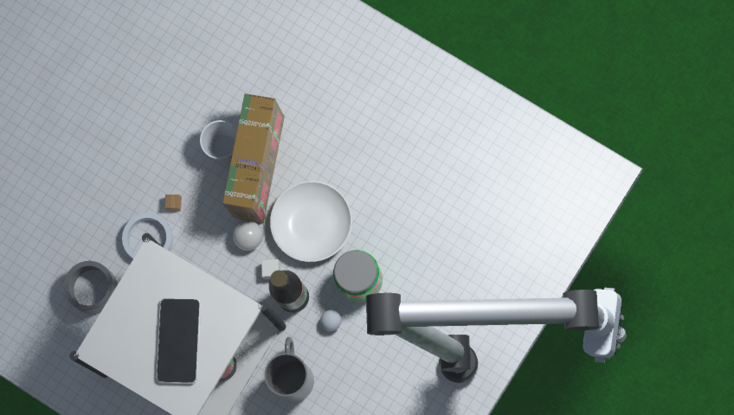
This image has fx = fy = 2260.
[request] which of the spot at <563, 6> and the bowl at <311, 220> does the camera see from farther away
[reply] The spot at <563, 6> lies farther out.
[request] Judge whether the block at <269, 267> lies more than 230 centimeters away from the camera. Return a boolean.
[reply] True
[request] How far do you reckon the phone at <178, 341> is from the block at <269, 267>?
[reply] Roughly 33 centimeters in a straight line.
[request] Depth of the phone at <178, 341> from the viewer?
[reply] Roughly 401 centimeters.
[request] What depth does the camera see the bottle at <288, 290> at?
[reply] 412 centimeters or so.
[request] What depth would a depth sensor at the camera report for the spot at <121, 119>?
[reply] Somewhere near 439 centimeters.
